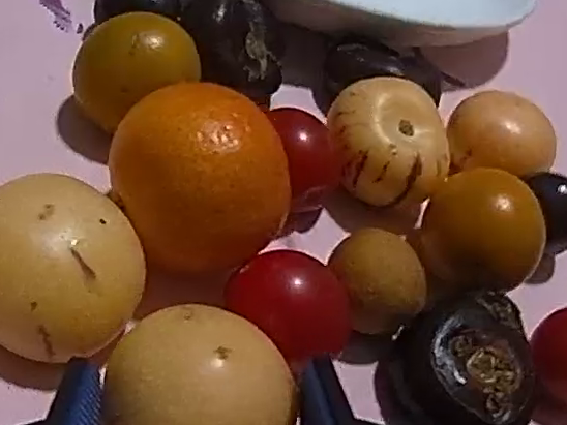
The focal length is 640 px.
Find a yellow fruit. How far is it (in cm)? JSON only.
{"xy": [130, 56], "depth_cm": 17.0}
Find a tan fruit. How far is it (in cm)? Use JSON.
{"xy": [383, 275], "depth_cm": 15.1}
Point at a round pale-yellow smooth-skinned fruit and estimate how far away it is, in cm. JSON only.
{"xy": [199, 392], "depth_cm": 10.9}
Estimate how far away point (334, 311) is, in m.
0.142
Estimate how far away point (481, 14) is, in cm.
27.1
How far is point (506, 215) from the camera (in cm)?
16.3
